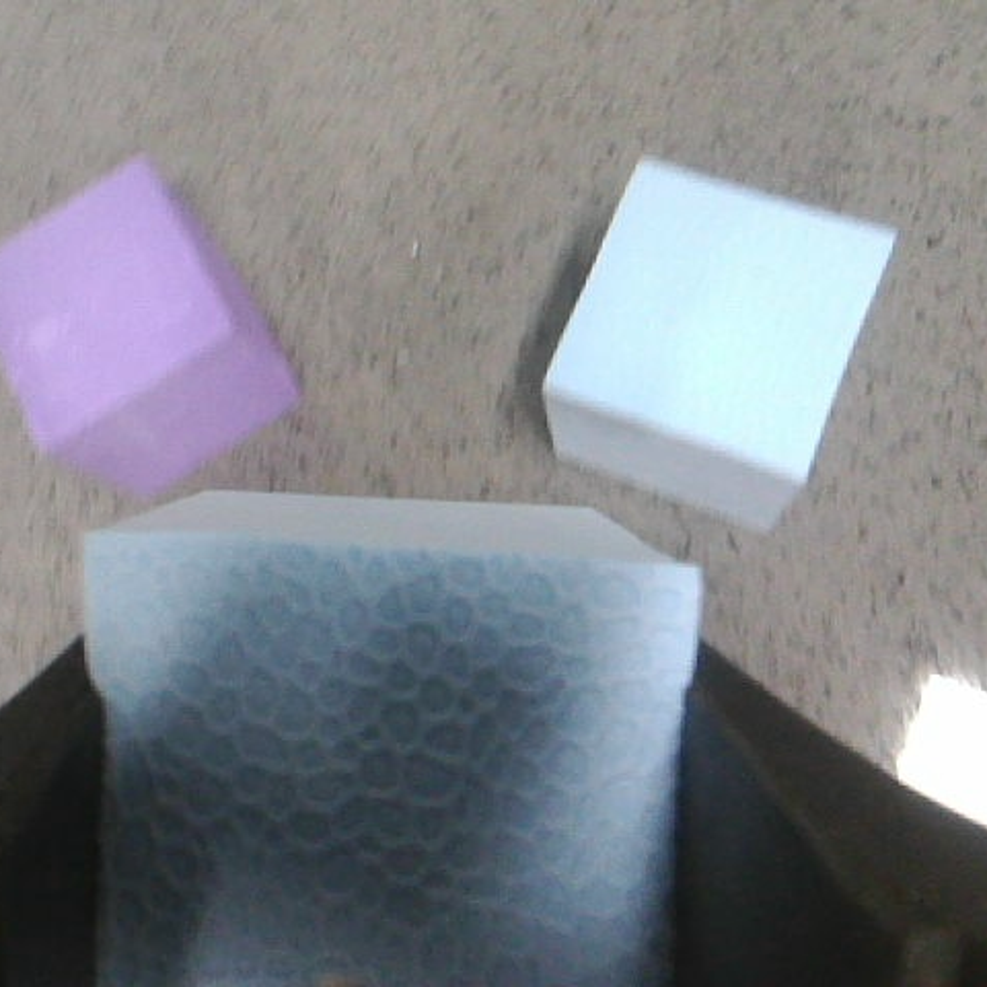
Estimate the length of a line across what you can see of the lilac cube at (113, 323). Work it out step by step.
Physical span ≈ 8.2 cm
Edges: (45, 217), (202, 460)
Span in pixels = √((202 - 45)² + (460 - 217)²) = 289 px
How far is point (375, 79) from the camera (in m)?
0.339
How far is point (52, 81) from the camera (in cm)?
37.0
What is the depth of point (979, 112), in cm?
29.0
